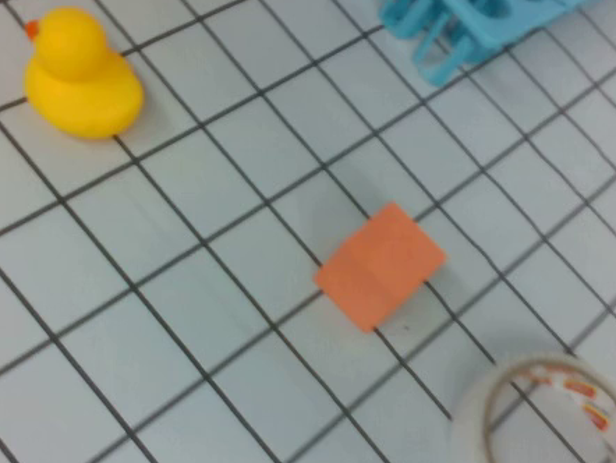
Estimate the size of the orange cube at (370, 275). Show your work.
True size ≈ 4.9 cm
Edges: (339, 307), (419, 227)
Size in pixels = √((419 − 339)² + (307 − 227)²) = 113 px
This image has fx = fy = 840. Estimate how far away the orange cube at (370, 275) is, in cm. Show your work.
Depth = focal length × true size ÷ size in pixels = 840 × 4.9 ÷ 113 = 36.4 cm
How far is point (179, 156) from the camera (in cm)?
38.2
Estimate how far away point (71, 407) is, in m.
0.319
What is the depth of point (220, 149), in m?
0.391
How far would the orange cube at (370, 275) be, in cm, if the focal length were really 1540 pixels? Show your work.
Depth = focal length × true size ÷ size in pixels = 1540 × 4.9 ÷ 113 = 66.8 cm
